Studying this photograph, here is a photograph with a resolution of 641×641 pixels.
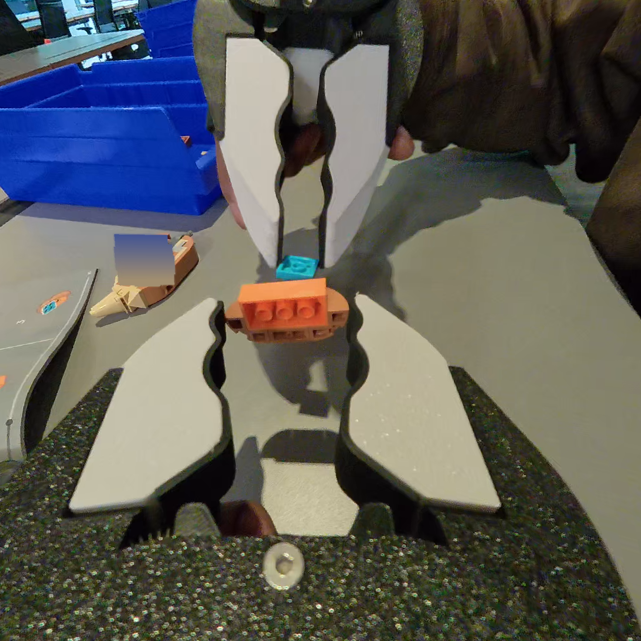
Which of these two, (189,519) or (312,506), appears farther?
(312,506)

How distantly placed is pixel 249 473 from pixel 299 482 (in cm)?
2.5

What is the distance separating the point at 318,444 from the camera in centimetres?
18.0

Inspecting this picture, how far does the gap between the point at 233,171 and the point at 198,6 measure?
0.067 meters

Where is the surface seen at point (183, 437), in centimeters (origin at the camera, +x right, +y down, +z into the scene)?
(-2.9, 2.5, 7.0)

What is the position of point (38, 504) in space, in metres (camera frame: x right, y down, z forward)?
(-0.050, 0.032, 0.056)

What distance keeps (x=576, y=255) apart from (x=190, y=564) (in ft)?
1.078

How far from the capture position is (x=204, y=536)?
5.4 cm

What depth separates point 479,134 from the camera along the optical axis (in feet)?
1.058

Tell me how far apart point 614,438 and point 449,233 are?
18.7 cm

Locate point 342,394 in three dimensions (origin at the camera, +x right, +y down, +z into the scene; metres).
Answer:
(0.010, 0.043, 0.202)

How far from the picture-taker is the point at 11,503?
0.056 meters

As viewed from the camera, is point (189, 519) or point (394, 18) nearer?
point (189, 519)

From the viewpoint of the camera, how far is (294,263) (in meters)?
0.155

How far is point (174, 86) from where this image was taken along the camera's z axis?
1.474 ft

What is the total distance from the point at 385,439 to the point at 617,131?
367 millimetres

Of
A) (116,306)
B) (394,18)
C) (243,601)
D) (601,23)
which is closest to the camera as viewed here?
(243,601)

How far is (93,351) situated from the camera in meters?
0.226

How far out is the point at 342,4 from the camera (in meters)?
0.144

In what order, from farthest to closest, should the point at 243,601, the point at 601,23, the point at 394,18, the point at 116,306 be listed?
1. the point at 601,23
2. the point at 116,306
3. the point at 394,18
4. the point at 243,601

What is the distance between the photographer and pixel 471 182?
1.242ft

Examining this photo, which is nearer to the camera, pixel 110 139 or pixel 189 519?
pixel 189 519

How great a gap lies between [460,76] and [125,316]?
0.993 feet
